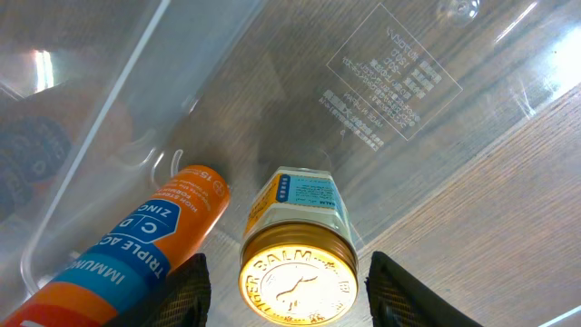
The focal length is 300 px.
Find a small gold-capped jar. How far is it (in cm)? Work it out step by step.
Location: (297, 282)
Edges: (242, 246), (352, 246)
Apparent span = 352 - 242 = 110 px
Actual span ≈ 3.5 cm
Depth = focal length * actual span / apparent span = 300 * 3.5 / 110 = 9.5 cm
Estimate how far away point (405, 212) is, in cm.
14.5
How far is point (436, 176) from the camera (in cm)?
13.6
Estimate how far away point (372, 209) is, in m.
0.14
